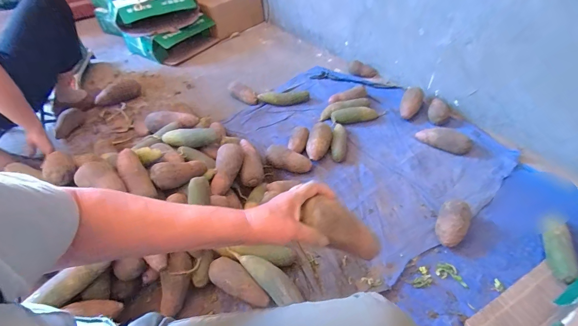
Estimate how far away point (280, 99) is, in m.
1.29
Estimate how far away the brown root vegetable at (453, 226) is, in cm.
86.6
